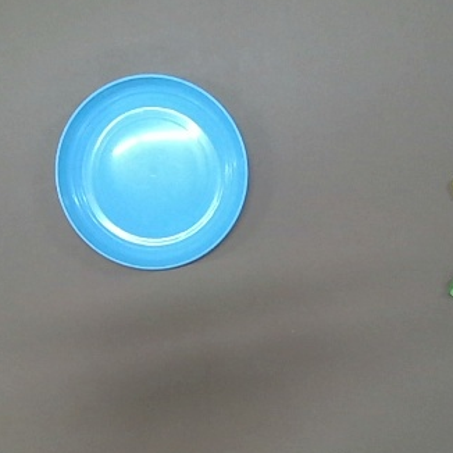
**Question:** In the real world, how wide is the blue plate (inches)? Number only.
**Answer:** 8

